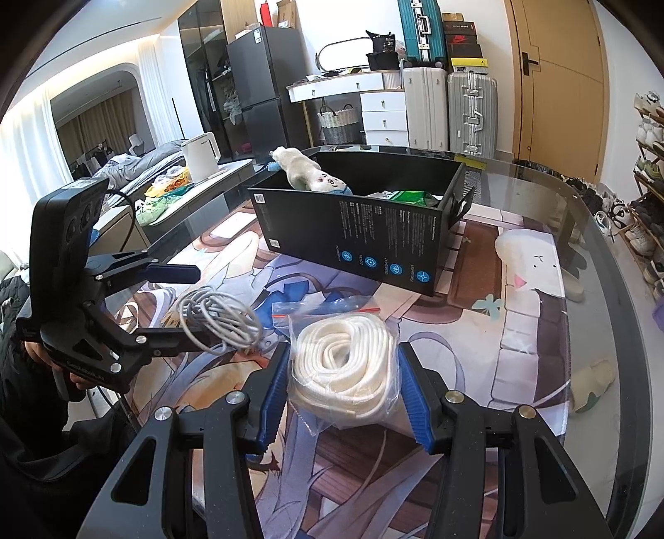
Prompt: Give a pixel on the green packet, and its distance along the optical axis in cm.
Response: (408, 195), 23.1 centimetres

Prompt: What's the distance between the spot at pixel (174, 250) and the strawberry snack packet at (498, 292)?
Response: not found

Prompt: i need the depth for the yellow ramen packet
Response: yellow ramen packet not visible

